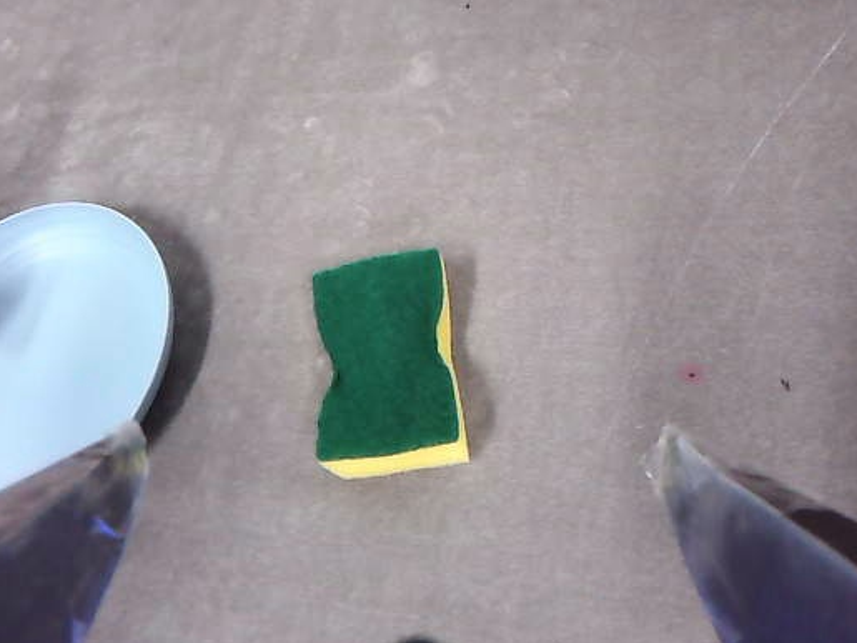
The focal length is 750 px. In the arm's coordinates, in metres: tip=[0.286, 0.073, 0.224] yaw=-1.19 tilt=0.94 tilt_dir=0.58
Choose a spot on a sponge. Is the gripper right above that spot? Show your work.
Sponge: at (388, 362)
Going straight down, the gripper lands at: (535, 628)
Offset right in the image ≈ -0.054 m
Offset up in the image ≈ 0.110 m
Image right, in the arm's axes = (cos(yaw), sin(yaw)) = (cos(-1.19), sin(-1.19)) = (0.372, -0.928)
Image up, in the arm's axes = (-sin(yaw), cos(yaw)) = (0.928, 0.372)
Move = offset right · image right + offset up · image up = -0.054 · (0.372, -0.928) + 0.110 · (0.928, 0.372) = (0.082, 0.091) m
Target = tip + move = (0.286, 0.073) + (0.082, 0.091) = (0.368, 0.164) m
Distance to move = √(0.082² + 0.091²) = 0.122 m
Lined up (within 0.02 m)? 0.122 ≥ 0.02, so no
